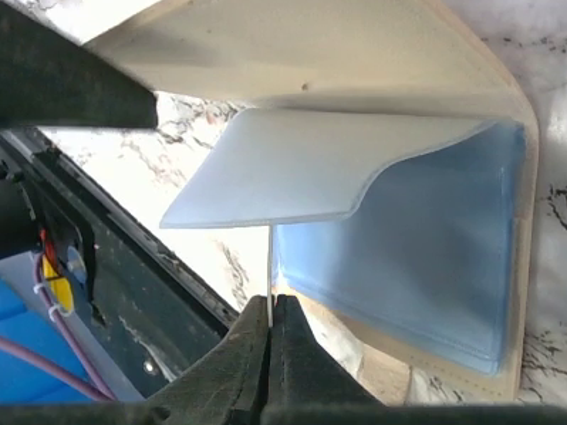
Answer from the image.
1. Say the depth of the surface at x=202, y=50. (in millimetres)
136
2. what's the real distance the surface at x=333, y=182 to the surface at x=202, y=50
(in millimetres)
45
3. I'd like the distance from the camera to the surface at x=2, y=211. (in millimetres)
437
